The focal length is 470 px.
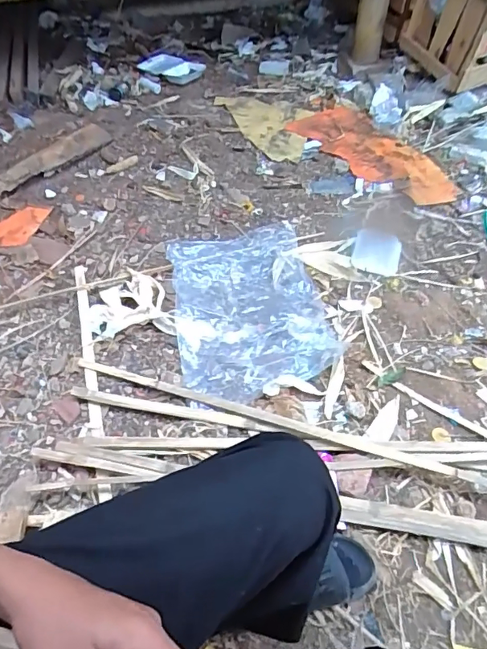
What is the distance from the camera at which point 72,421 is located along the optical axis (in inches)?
38.49

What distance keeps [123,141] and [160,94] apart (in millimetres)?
367

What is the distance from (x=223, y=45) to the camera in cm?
206.6

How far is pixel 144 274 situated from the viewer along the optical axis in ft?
4.05

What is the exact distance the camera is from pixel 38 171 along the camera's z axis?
1506 mm

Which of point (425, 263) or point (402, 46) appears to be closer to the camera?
point (425, 263)

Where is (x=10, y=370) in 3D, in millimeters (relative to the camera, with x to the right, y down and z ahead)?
(-528, 105, 1063)

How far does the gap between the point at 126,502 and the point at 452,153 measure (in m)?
1.56

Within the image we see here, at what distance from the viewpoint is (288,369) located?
3.351ft

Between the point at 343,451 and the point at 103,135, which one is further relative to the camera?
the point at 103,135

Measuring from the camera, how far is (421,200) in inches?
55.60

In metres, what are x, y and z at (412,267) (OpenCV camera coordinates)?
(0.449, -0.150, 1.244)

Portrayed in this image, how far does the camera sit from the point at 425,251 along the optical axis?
4.237ft

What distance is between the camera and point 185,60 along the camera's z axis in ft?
6.58

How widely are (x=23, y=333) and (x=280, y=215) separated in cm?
78.5

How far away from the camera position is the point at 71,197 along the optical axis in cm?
146.9

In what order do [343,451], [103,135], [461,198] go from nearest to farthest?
[343,451] < [461,198] < [103,135]

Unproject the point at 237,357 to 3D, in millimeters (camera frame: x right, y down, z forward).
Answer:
(-14, 74, 1065)

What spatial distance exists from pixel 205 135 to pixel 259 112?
0.895 ft

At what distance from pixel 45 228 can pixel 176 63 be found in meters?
1.09

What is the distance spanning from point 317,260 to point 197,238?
0.35 metres

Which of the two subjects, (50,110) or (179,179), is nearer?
(179,179)

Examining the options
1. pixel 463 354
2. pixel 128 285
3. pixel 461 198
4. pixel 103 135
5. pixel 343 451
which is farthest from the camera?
pixel 103 135
